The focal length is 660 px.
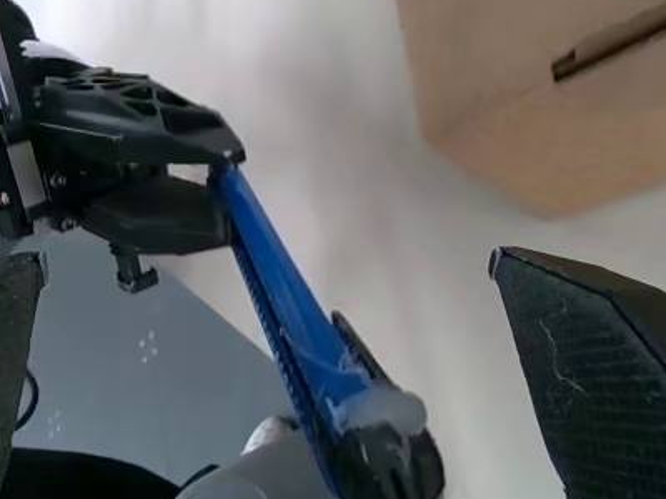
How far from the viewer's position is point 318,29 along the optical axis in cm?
25.5

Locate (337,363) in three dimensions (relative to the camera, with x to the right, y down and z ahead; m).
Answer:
(0.000, 0.018, 0.109)

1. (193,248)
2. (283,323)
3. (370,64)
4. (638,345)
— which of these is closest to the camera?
(638,345)

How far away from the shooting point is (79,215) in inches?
7.43

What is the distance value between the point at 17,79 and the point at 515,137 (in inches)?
5.16

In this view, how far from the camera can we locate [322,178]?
23.7 cm

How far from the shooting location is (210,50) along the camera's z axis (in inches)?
11.96

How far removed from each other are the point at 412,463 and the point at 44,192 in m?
0.137

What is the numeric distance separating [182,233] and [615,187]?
0.343 ft

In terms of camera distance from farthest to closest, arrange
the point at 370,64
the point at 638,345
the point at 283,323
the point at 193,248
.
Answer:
the point at 370,64 > the point at 193,248 > the point at 283,323 > the point at 638,345

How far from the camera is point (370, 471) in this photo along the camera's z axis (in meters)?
0.098

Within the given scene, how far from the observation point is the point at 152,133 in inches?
5.88

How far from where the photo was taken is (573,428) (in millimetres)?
85

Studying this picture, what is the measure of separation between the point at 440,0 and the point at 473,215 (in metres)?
0.070

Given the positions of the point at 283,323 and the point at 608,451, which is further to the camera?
the point at 283,323

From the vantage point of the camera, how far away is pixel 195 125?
0.153 metres

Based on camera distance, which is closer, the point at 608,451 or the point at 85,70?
the point at 608,451

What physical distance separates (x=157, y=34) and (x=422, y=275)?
0.733 feet

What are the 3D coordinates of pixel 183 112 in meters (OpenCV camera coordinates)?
(-0.036, -0.034, 0.156)

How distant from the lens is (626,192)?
16.3 cm

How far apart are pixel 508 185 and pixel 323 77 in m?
0.105

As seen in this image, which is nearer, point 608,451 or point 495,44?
point 608,451

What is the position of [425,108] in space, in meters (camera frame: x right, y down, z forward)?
(0.019, -0.029, 0.138)
